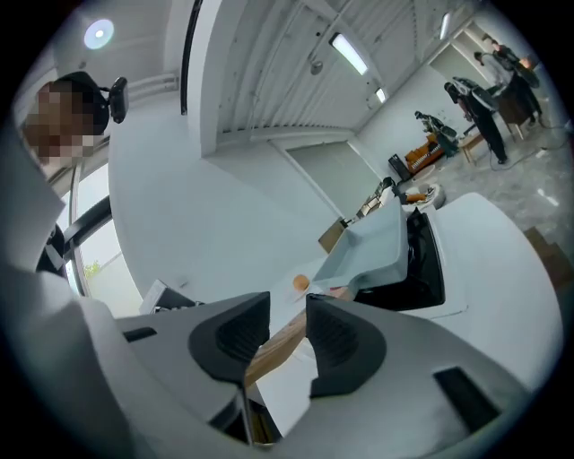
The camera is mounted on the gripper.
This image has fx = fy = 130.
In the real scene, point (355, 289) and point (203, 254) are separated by 1.2 metres, point to point.
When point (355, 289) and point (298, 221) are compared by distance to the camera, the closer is point (355, 289).
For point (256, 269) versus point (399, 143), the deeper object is point (399, 143).
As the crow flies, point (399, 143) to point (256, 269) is 5.8 metres.
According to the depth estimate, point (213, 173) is 1.4 metres from the camera.
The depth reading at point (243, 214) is 1.3 metres.
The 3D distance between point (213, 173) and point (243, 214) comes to 0.6 metres.
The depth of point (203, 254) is 1.0 metres.
